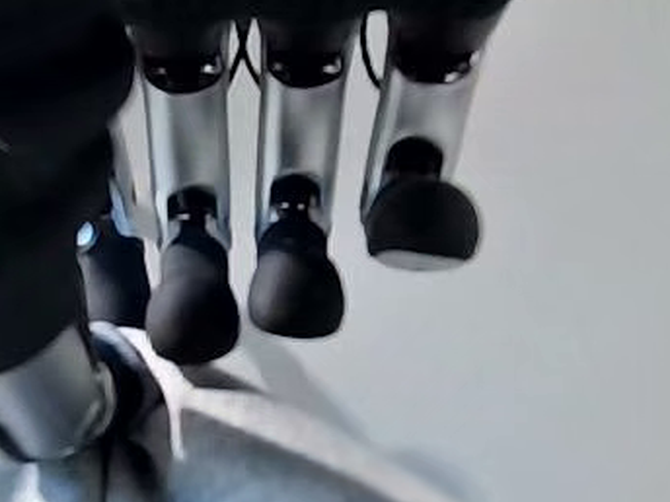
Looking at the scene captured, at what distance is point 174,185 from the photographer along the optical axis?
0.138 metres

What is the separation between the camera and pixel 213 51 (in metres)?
0.124

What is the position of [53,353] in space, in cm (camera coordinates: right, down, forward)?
(-3.8, 1.4, 7.7)

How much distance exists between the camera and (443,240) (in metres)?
0.123

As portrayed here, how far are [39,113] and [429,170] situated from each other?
0.090m

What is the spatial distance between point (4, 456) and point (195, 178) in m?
0.074

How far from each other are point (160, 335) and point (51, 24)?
72 mm

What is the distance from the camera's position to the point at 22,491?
0.274ft

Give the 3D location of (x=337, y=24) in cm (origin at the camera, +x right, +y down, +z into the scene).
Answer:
(0.0, -4.3, 12.4)

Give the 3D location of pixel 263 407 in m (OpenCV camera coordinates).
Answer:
(-0.012, 0.026, 0.101)

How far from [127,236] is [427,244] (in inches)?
3.09

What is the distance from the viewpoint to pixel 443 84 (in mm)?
123

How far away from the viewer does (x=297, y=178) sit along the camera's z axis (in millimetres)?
145

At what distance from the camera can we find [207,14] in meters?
0.087

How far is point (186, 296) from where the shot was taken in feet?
0.389

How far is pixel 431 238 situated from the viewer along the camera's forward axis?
0.401 ft
